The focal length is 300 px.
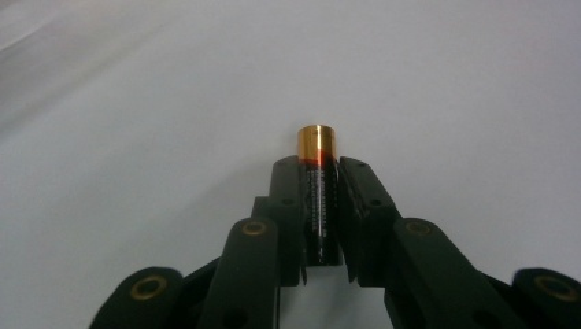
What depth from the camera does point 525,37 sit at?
0.526ft

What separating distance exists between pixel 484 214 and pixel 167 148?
13.3 centimetres

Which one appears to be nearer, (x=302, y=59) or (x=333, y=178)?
(x=333, y=178)

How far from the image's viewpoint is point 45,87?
118 mm

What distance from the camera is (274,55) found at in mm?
136

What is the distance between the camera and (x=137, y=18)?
0.437 feet

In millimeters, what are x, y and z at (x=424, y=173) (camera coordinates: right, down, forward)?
(57, 4, 127)

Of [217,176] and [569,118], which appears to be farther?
[569,118]

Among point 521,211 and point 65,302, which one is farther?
point 521,211

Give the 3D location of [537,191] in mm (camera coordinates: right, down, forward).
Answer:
(110, 12, 131)

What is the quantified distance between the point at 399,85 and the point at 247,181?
8.4 cm

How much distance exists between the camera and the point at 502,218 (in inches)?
4.91

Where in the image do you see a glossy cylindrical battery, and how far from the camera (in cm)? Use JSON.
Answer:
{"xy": [318, 199], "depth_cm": 9.1}

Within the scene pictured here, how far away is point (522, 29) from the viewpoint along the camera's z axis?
6.37 inches

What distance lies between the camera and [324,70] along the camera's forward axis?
0.14m

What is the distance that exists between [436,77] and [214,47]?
0.349 feet

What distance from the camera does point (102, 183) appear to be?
10.9 centimetres
